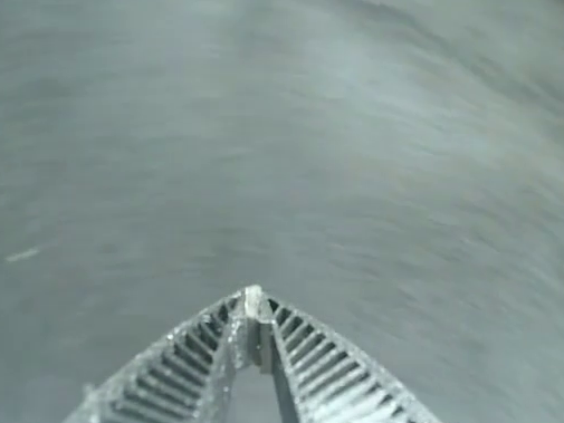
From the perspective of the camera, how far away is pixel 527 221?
0.158 metres

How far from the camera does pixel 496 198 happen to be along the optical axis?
159 millimetres

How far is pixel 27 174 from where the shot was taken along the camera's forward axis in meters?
0.148

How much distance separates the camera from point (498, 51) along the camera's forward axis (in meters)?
0.170

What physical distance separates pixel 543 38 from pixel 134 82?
137 millimetres

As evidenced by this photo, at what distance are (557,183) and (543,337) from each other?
5.0 cm

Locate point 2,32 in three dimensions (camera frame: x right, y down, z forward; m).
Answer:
(-0.083, -0.053, 0.156)

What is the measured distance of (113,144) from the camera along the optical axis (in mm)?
152

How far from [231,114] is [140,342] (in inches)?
2.82

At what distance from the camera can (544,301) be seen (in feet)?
0.507

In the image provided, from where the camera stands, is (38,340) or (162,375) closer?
(162,375)

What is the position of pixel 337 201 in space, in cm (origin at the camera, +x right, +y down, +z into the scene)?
(1.7, -0.3, 15.4)

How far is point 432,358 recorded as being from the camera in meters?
0.147

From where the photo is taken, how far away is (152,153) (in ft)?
0.500

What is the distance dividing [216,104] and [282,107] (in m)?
0.020

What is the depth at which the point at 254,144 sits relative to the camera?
155 millimetres

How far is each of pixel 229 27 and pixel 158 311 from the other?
9.0cm

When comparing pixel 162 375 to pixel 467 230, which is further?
pixel 467 230

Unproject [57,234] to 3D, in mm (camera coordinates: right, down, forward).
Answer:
(-63, 7, 146)

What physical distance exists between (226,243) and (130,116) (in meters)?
0.048
